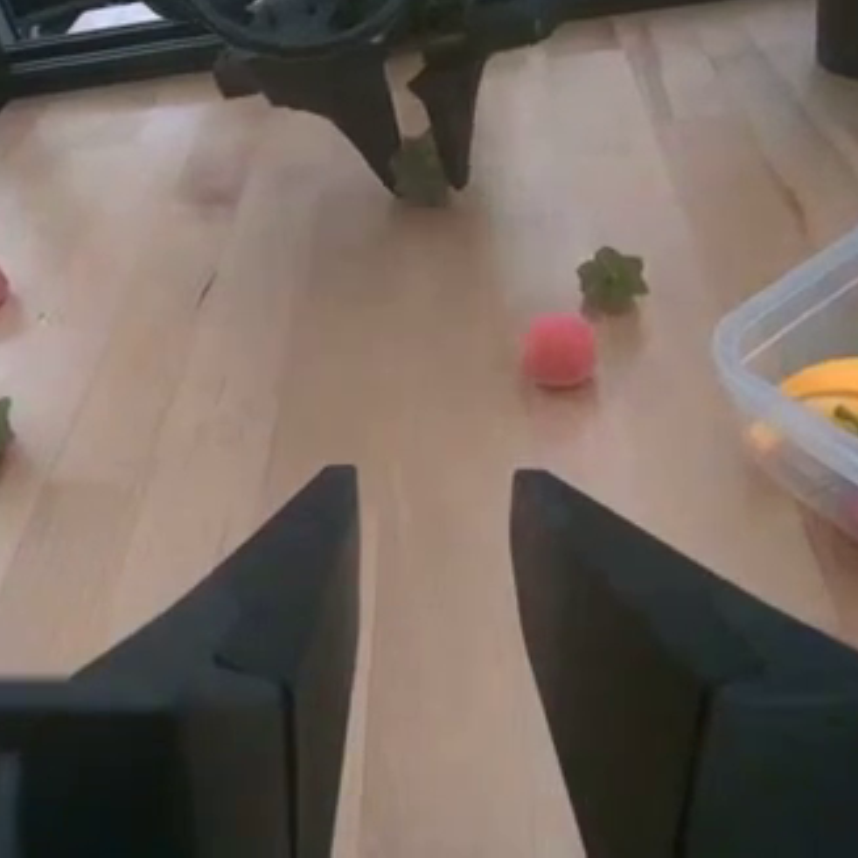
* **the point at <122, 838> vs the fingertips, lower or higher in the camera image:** lower
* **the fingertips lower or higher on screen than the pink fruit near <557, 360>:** lower
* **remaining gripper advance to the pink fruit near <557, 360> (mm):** 217
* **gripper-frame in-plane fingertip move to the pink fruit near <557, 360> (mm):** right by 67 and down by 52
